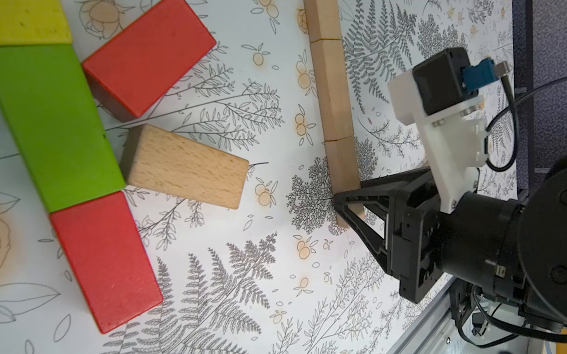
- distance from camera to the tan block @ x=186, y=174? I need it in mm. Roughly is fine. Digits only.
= 176
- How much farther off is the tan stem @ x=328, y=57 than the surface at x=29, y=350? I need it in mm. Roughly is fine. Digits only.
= 87
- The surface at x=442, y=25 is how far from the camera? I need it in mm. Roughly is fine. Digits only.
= 387
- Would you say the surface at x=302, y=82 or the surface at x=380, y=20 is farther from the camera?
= surface at x=380, y=20
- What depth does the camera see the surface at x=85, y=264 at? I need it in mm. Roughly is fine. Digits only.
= 152
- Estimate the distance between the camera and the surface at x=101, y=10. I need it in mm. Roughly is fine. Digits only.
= 180
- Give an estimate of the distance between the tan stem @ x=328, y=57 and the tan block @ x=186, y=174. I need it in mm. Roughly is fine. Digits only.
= 146
